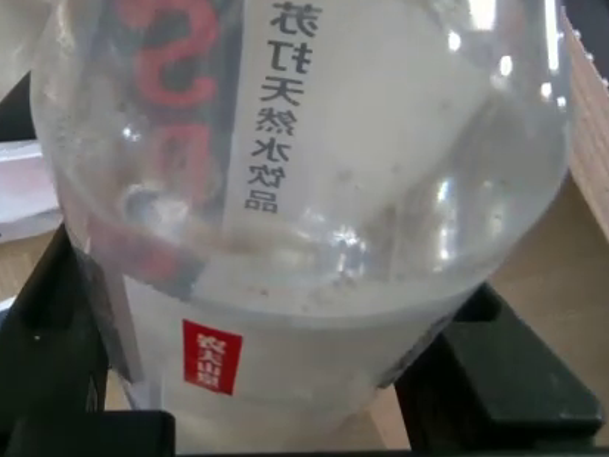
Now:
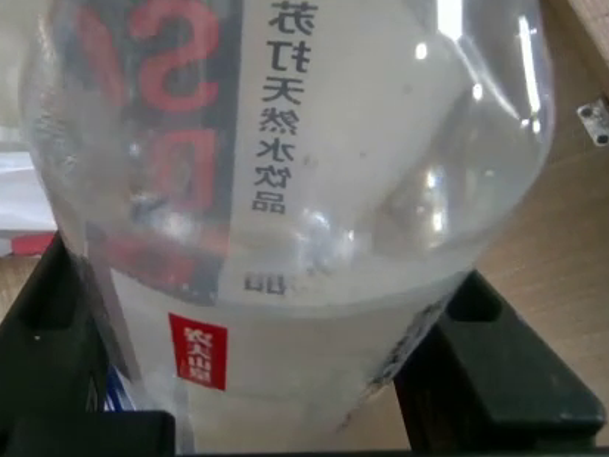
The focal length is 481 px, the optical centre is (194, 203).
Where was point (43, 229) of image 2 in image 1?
out of view
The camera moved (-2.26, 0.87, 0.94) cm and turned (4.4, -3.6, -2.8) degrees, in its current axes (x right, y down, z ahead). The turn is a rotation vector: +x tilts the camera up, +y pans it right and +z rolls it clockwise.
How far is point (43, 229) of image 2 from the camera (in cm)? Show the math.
Same point in image 1: out of view, so can't triangulate
Depth: about 19.8 cm
